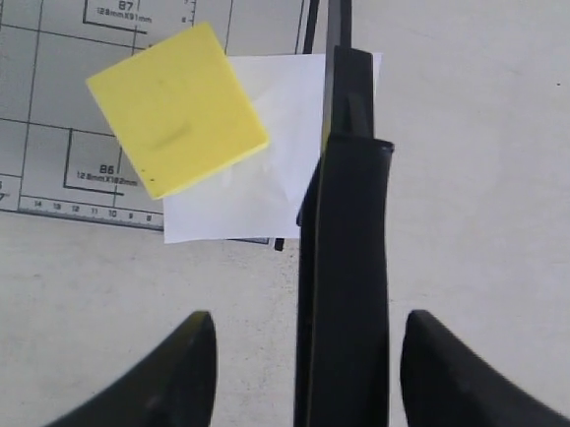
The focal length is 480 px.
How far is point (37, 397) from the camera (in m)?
0.322
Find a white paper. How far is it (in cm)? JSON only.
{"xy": [267, 188], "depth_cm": 28.3}
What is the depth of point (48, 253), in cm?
31.5
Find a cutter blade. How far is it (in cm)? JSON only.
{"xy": [345, 296], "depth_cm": 10.8}
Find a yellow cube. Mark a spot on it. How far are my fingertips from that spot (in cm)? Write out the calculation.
Where the fingertips would meet: pixel (310, 343), depth: about 12.0 cm
Yellow cube: pixel (178, 109), depth: about 22.1 cm
Forward = object depth - fingertip depth = 22.1 - 12.0 = 10.1 cm
Right of the fingertips: about -6.0 cm
Down from the fingertips: about -8.0 cm
Distance = sqrt(forward^2 + right^2 + down^2) = sqrt(10.1^2 + (-6.0)^2 + (-8.0)^2) = 14.2 cm
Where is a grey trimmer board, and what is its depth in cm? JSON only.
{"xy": [59, 118], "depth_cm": 27.3}
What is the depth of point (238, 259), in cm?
32.8
